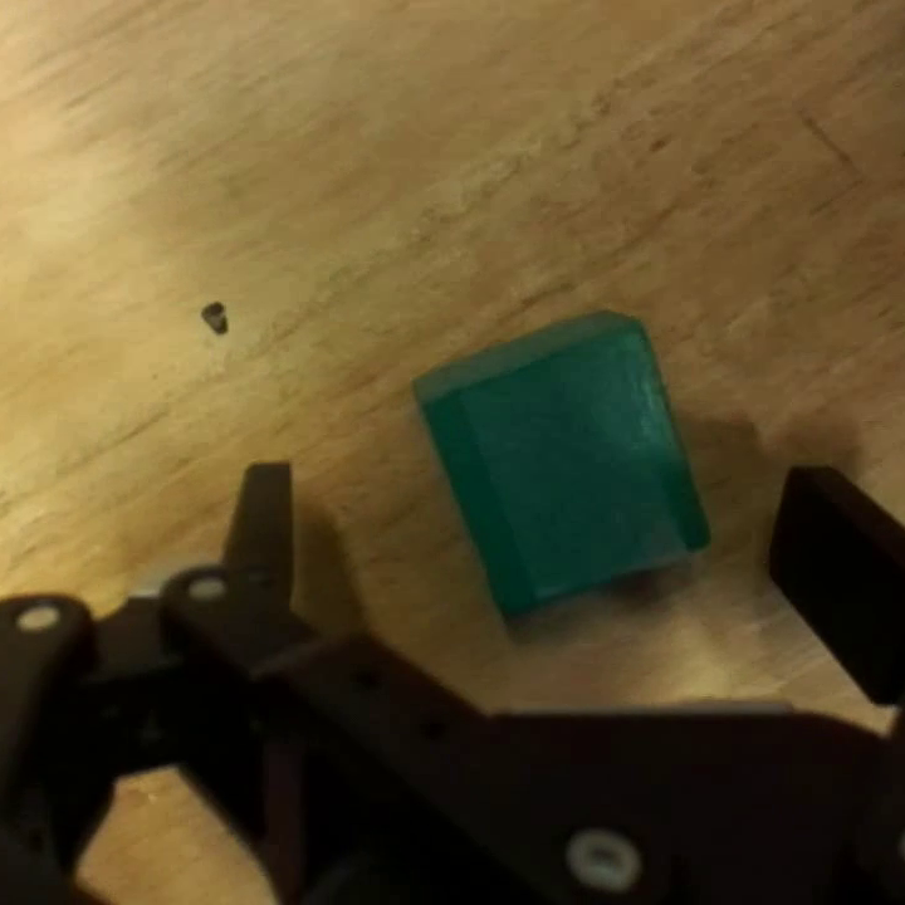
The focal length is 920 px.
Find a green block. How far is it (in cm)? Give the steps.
Location: (546, 410)
Edges: (456, 500), (671, 422)
Size in the image = sqrt((671 - 456)^2 + (500 - 422)^2) = 229 px
Real size: about 3.6 cm
Distance = focal length * real size / size in the image = 920 * 3.6 / 229 = 14.5 cm
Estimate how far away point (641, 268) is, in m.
0.17
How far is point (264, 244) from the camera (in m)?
0.17
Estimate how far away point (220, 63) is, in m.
0.16
